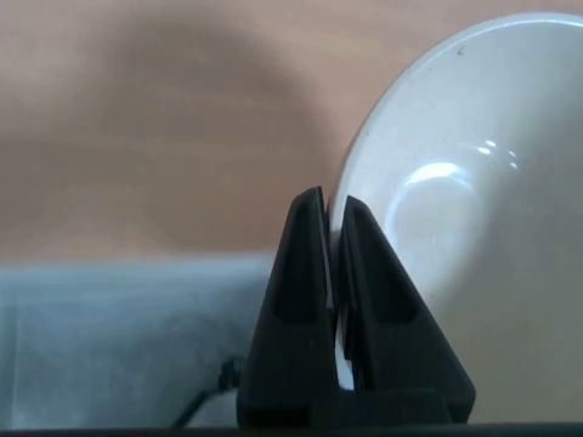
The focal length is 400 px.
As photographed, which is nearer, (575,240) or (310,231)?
(310,231)

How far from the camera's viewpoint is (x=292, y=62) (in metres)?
0.244

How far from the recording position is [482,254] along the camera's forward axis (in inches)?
6.50

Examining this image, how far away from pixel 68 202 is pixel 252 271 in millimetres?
88

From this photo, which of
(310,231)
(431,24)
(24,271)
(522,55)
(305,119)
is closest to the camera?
(310,231)

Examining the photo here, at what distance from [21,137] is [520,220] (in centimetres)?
21.6

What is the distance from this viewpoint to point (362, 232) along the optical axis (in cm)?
9.6

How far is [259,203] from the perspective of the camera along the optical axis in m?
0.207

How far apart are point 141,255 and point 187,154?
56mm

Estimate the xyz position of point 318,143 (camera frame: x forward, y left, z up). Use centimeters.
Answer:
(23.3, -1.6, 4.4)

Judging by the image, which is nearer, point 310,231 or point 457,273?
point 310,231

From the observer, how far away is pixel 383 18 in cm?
29.3

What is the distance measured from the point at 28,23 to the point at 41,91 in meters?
0.036

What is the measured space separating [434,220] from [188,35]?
6.52 inches

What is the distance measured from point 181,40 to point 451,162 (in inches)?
6.20

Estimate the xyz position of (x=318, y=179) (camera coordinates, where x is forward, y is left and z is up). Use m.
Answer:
(0.226, -0.016, 0.023)

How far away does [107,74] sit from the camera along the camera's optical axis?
19.5cm

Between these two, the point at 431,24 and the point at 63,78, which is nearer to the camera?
the point at 63,78

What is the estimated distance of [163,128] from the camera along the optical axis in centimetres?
19.8

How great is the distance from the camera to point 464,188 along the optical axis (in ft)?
0.532

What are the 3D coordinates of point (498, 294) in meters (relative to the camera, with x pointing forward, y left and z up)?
(0.163, -0.087, -0.032)

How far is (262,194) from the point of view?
20.9 cm

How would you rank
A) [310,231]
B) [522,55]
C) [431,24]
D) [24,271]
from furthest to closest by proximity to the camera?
[431,24]
[24,271]
[522,55]
[310,231]
